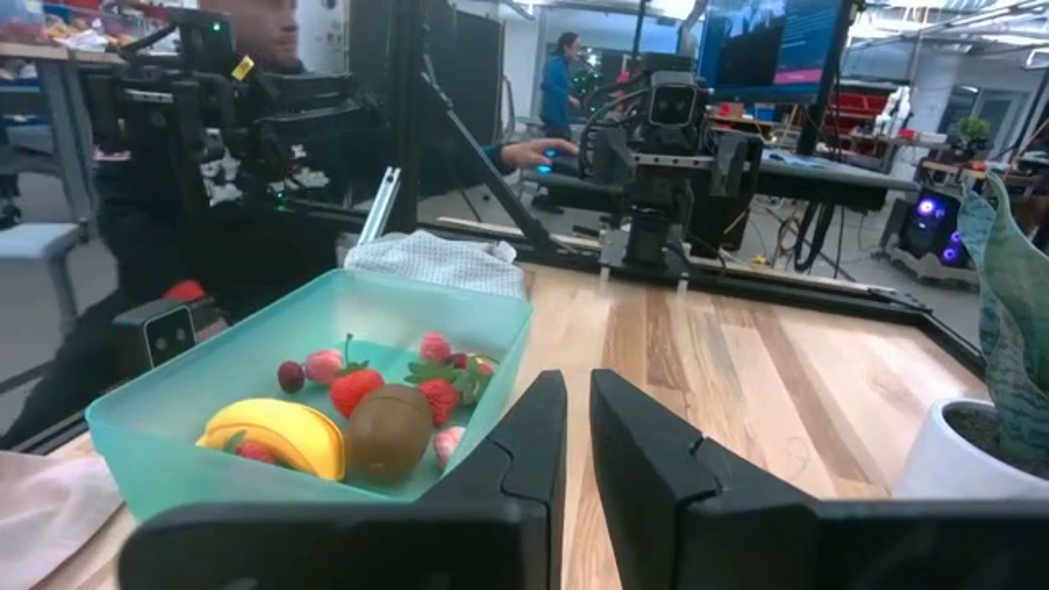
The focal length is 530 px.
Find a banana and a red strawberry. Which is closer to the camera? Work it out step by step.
Banana: pixel (282, 425), depth ~ 32.4 cm
Red strawberry: pixel (351, 385), depth ~ 37.2 cm
Compare the depths: 32.4 < 37.2
Closer to the camera: banana
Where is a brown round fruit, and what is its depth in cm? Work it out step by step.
Position in the image: (387, 428)
Opposite edges: (370, 479), (405, 386)
Span in the image = sqrt((405 - 370)**2 + (479 - 386)**2) = 99 px
Physical span ~ 6.0 cm
Distance from the camera = focal length * physical span / span in the image = 530 * 6.0 / 99 = 32.1 cm
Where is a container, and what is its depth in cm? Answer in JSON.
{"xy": [148, 418], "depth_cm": 29.6}
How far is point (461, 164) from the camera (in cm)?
83.8
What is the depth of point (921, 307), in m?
0.721
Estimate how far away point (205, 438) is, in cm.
32.1
